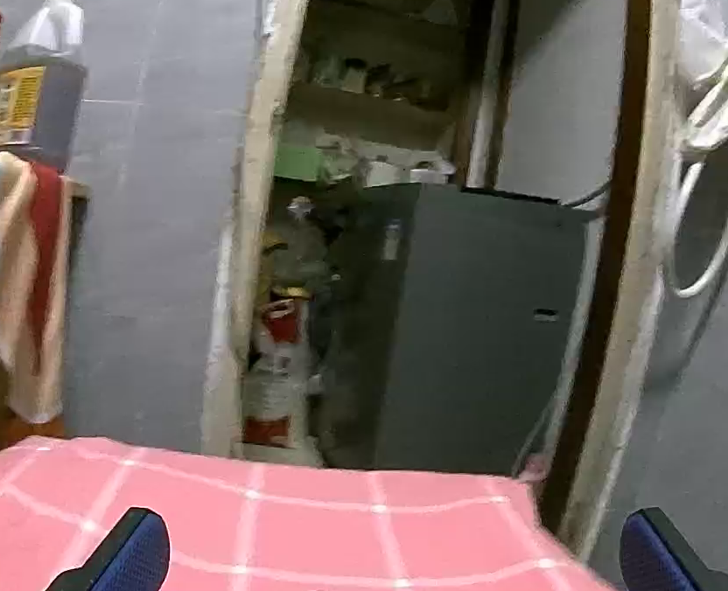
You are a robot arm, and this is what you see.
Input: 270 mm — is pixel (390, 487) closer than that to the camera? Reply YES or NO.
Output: NO
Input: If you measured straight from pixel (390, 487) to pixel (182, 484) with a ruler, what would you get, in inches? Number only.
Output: 7.3
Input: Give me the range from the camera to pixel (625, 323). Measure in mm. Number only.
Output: 937
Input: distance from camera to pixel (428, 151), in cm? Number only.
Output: 210.5
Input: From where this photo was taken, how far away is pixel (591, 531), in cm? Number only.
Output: 95.8
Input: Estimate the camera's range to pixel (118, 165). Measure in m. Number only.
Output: 0.678
